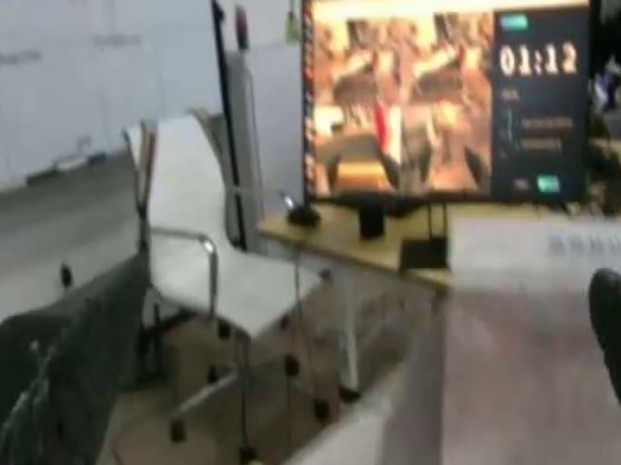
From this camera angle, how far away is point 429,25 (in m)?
1.318

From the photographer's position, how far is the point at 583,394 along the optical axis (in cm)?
37.7

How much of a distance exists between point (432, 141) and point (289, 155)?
90.43 inches

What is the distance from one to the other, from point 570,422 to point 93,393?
1.189 feet

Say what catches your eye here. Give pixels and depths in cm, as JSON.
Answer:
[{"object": "lit monitor", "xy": [442, 87], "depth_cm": 131.3}]

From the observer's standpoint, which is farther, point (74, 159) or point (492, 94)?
point (74, 159)

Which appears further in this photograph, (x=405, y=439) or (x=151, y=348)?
(x=151, y=348)

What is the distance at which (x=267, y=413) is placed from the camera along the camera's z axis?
259.9cm

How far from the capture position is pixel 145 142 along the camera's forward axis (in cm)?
237.7

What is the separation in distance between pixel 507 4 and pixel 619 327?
1.257 m

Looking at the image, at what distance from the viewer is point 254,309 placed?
2.271 meters

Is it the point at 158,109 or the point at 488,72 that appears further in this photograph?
the point at 158,109

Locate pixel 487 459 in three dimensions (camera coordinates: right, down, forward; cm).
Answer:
(12.9, 12.4, 40.9)

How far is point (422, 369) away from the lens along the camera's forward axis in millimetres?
358

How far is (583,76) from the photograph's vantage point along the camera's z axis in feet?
3.967

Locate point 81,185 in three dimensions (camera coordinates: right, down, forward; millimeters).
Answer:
(-1149, -174, 2944)

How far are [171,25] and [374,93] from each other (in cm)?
201.2

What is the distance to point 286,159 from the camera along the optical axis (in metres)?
3.618
